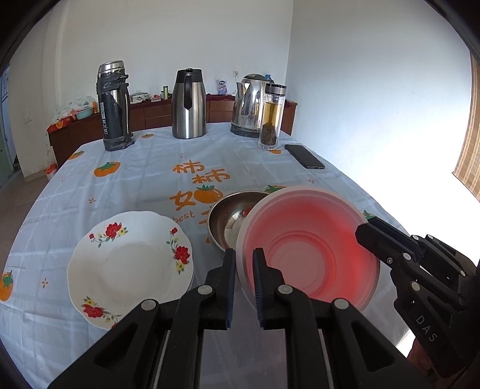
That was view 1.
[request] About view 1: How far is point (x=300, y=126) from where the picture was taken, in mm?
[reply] 2305 mm
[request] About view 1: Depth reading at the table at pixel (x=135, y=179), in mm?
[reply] 386 mm
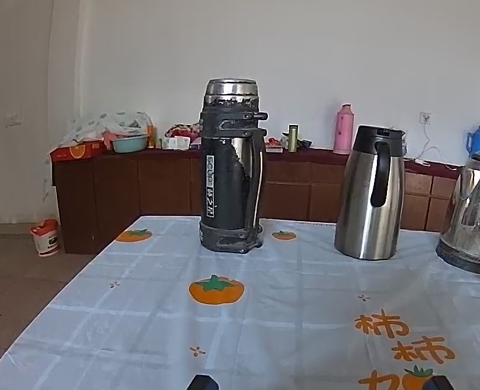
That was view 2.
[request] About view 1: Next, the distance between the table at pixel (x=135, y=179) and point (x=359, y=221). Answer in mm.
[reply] 442 mm
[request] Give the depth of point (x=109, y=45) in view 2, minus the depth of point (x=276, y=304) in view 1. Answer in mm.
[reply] 2713 mm
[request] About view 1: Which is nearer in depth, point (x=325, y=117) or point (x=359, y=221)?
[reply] Point (x=359, y=221)
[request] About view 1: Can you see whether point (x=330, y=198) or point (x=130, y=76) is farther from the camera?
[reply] Point (x=130, y=76)
